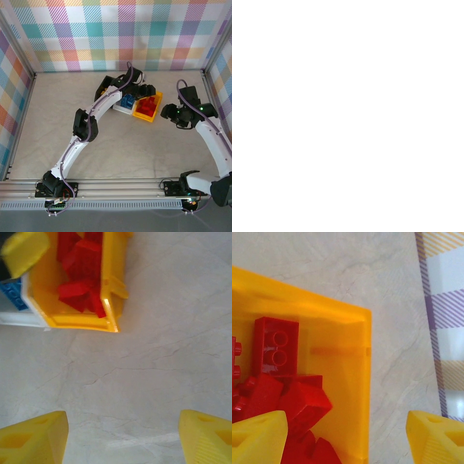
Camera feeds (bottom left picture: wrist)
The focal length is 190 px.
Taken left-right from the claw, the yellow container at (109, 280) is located 1.3 cm left.
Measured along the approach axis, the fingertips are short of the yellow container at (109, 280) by 16.0 cm.
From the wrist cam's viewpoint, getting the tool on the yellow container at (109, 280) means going up.
